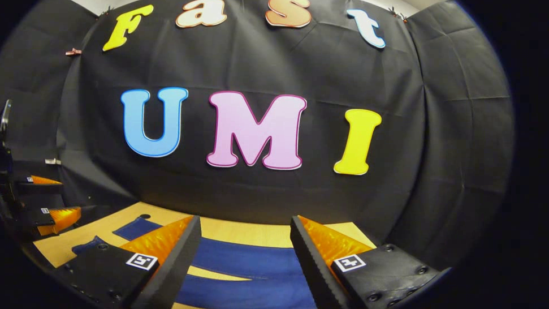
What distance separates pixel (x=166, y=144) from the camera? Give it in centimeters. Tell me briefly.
The z-distance from the camera to pixel (x=166, y=144) is 58.7 centimeters.
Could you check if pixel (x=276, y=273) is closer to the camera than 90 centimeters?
yep
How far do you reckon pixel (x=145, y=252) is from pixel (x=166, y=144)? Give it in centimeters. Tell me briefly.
Pixel (x=145, y=252) and pixel (x=166, y=144) sit about 62.1 centimeters from each other.
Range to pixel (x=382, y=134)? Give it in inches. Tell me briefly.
From the viewpoint of this photo, pixel (x=382, y=134) is 27.6 inches away.
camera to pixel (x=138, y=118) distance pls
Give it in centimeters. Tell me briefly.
Pixel (x=138, y=118) has a depth from the camera of 54.1 centimeters.
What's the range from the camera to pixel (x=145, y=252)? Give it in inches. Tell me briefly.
Pixel (x=145, y=252) has a depth from the camera of 2.8 inches.
